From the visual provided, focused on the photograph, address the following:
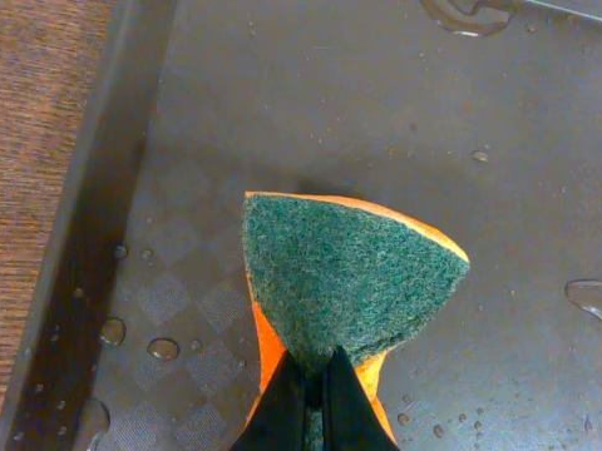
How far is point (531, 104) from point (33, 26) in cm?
18.6

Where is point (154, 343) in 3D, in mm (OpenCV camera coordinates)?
(-43, 35, 122)

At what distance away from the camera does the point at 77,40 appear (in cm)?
14.4

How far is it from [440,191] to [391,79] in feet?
0.154

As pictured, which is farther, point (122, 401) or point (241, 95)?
point (241, 95)

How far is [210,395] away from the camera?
12.0 cm

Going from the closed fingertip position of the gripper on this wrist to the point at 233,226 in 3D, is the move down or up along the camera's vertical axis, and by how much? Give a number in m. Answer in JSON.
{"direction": "up", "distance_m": 0.034}

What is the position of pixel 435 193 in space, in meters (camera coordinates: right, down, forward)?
(0.049, -0.012, 0.145)

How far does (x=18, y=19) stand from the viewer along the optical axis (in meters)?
0.143

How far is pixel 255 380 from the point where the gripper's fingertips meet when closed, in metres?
0.035

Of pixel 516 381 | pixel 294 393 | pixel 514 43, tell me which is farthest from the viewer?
pixel 514 43

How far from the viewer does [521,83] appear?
16.1cm

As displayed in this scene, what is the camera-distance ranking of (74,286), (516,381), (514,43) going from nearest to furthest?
1. (74,286)
2. (516,381)
3. (514,43)

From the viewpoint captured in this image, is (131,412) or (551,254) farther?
(551,254)

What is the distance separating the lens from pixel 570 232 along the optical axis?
0.148m

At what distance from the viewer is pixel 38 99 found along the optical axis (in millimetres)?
137

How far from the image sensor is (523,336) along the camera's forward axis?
13.7 centimetres

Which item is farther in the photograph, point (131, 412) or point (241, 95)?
point (241, 95)

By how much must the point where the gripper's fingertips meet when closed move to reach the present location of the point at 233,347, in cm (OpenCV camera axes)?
(-2.4, 0.3, 2.9)

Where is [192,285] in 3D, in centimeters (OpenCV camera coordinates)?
(-3.3, 1.8, 12.7)

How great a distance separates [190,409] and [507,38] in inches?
7.23

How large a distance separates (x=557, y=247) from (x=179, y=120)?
143mm

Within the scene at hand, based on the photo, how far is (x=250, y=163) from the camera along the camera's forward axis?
0.139 m

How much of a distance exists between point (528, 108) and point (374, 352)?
0.125 metres

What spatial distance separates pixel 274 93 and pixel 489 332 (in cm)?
11.2

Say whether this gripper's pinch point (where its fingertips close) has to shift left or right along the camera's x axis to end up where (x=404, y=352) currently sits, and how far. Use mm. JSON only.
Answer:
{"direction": "right", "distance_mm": 30}

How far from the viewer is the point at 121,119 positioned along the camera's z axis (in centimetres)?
13.4
